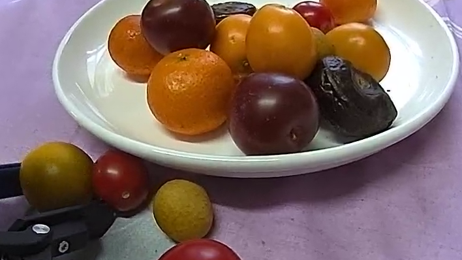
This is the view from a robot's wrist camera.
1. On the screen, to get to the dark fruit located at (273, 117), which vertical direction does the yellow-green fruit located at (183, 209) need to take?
Up.
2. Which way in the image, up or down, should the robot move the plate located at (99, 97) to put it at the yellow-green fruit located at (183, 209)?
Down.
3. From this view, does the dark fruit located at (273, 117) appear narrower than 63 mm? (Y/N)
Y.
